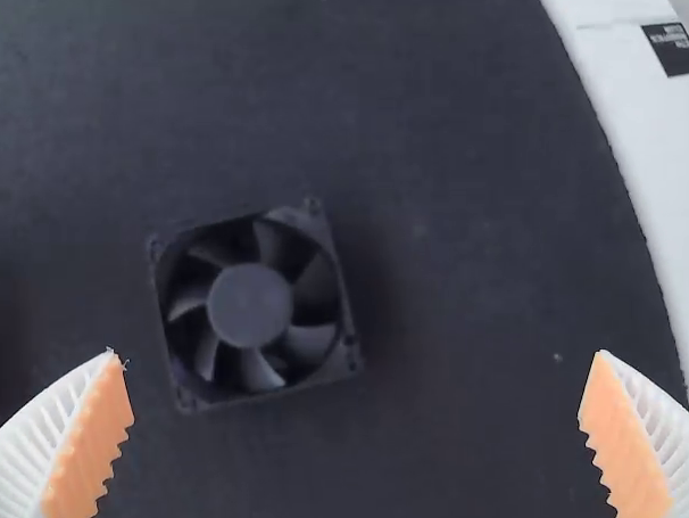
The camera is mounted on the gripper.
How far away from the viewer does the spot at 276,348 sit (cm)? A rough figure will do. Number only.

30

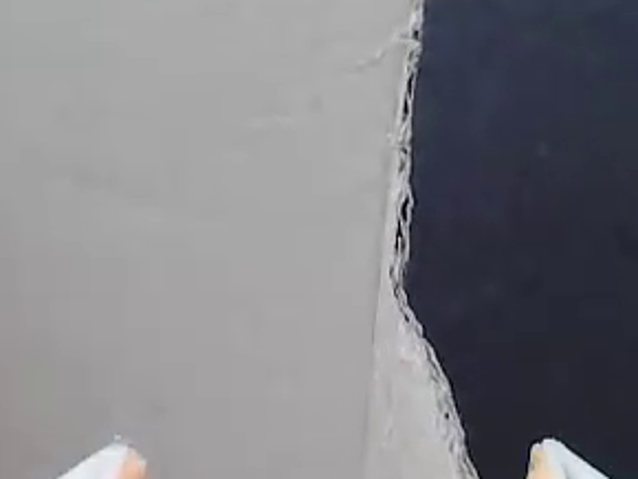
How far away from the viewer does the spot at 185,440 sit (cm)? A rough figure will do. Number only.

19

